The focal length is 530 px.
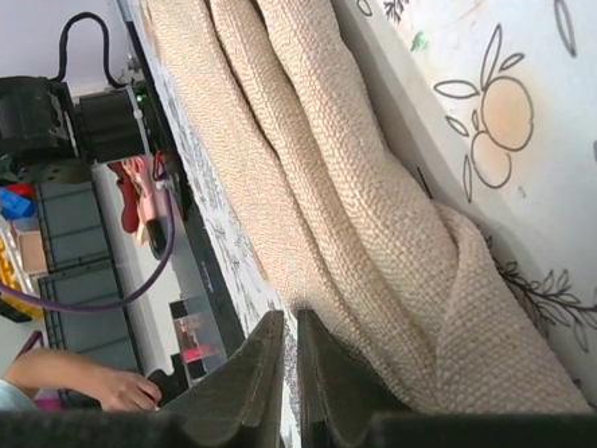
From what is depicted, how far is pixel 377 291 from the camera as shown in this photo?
9.5 cm

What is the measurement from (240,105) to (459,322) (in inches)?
2.90

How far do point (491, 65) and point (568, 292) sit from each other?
0.105 feet

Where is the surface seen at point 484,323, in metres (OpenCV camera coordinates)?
(0.027, 0.015, 0.076)

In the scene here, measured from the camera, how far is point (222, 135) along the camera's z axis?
0.145 m

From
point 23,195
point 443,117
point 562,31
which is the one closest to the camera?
point 562,31

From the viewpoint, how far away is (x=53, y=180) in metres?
0.454

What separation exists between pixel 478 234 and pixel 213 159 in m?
0.101

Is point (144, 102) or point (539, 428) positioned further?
point (144, 102)

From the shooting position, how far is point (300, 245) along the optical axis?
122mm

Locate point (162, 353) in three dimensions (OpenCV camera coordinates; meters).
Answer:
(-0.605, 0.573, 2.310)

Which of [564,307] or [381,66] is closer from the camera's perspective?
[564,307]

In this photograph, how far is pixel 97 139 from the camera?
0.460 meters

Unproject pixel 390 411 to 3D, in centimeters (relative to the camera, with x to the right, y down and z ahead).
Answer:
(1.4, 2.8, 7.7)

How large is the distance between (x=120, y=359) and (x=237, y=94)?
235.7cm

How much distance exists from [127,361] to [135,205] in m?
1.487

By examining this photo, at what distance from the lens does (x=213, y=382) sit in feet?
0.294

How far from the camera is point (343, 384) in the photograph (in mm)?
90

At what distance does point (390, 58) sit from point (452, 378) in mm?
56

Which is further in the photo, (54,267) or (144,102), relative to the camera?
(54,267)

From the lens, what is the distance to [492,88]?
0.073m

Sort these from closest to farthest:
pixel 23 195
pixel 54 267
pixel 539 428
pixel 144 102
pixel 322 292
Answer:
pixel 539 428, pixel 322 292, pixel 144 102, pixel 54 267, pixel 23 195

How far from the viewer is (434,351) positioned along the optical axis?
8.9 centimetres
